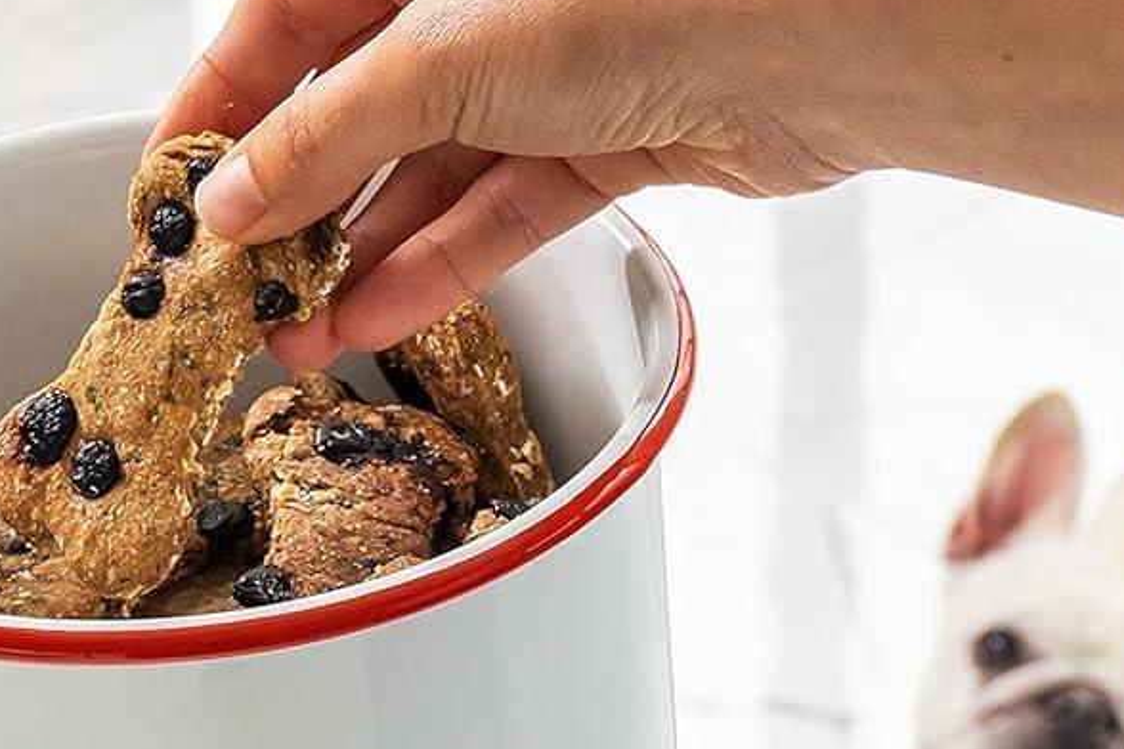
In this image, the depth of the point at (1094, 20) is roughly 97.1 centimeters.
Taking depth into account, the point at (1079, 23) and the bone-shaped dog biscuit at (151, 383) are 18.8 centimeters apart.
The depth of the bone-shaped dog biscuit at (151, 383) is 97.8 centimeters.
